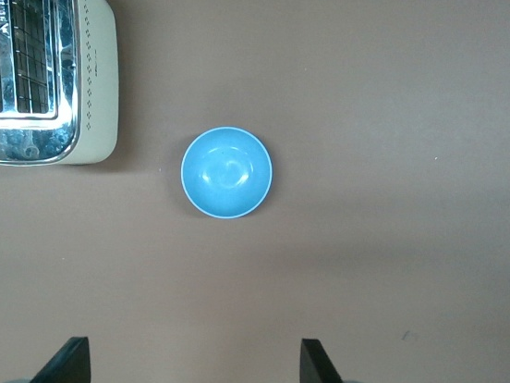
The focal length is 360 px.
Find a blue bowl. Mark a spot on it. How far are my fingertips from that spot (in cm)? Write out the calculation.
Where the fingertips would meet: pixel (194, 360), depth: about 16.4 cm
Blue bowl: pixel (227, 172), depth: about 56.9 cm
Forward = object depth - fingertip depth = 56.9 - 16.4 = 40.5 cm
Right of the fingertips: about 2.7 cm
Down from the fingertips: about -14.5 cm
Distance = sqrt(forward^2 + right^2 + down^2) = sqrt(40.5^2 + 2.7^2 + (-14.5)^2) = 43.1 cm
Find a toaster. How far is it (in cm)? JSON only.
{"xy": [30, 78], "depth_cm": 42.2}
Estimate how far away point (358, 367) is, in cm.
64.1
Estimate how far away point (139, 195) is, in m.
0.594
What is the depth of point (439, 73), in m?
0.552
